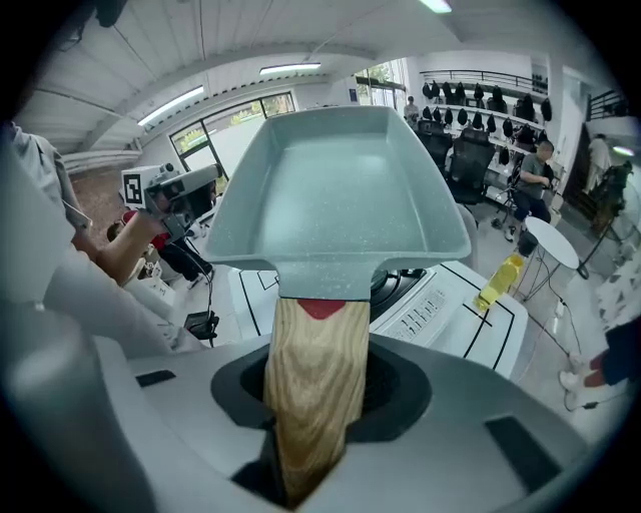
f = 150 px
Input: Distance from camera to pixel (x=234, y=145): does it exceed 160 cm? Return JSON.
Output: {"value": true}
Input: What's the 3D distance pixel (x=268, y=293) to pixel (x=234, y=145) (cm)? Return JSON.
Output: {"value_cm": 480.1}
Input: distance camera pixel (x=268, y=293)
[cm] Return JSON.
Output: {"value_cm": 44.6}
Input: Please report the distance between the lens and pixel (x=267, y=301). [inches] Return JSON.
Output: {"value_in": 16.7}
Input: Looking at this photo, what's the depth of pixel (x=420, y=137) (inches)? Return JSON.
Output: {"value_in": 52.2}
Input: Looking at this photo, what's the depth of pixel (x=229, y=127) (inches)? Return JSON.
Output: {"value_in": 116.0}
